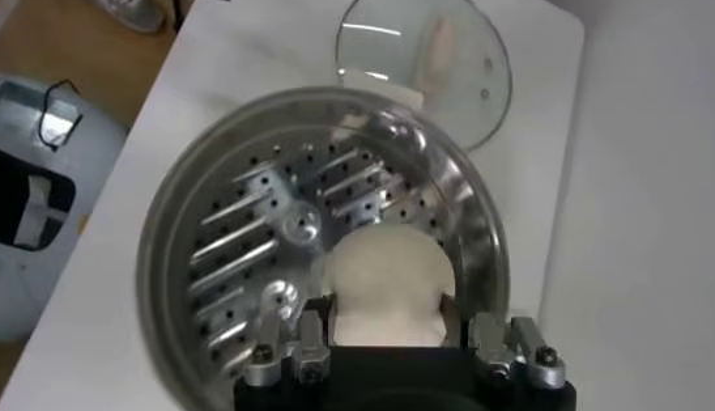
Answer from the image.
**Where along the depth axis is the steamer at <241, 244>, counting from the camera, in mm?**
390

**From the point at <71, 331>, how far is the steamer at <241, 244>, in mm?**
243

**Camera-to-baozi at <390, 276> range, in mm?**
236

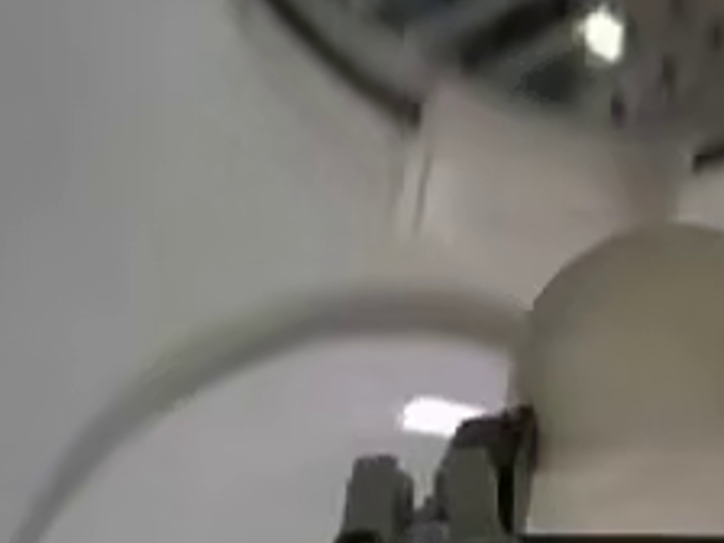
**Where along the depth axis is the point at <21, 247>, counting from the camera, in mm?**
499

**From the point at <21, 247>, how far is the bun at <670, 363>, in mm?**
345

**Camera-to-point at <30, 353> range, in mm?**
495

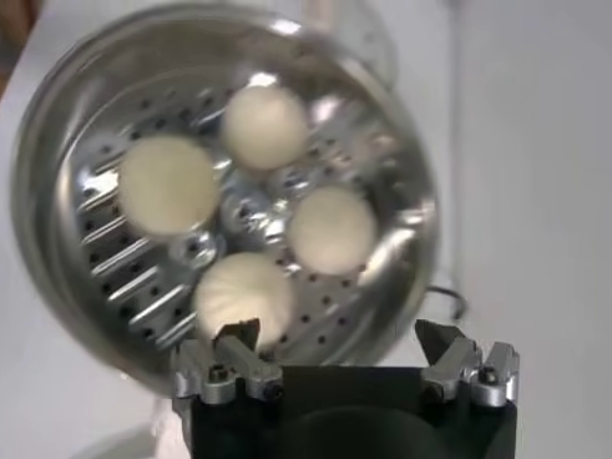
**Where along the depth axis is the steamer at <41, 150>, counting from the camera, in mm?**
261

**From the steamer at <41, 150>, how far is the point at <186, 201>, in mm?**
93

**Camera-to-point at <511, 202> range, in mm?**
543

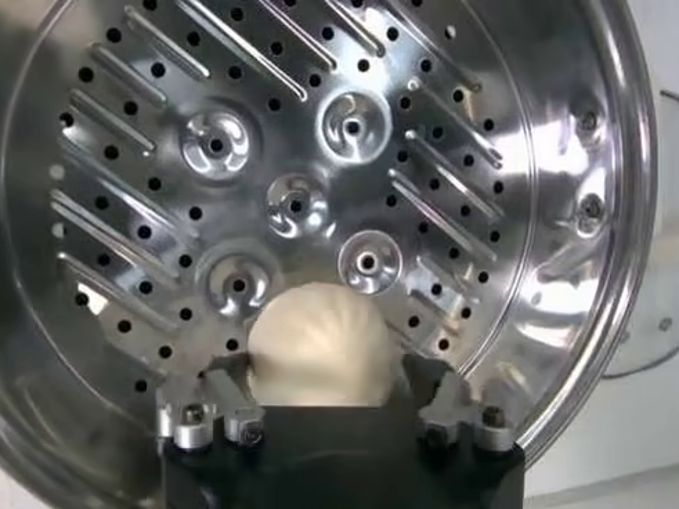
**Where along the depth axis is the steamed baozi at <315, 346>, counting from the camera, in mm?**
235

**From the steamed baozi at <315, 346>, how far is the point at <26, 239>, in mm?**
147

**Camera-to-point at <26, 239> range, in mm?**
196

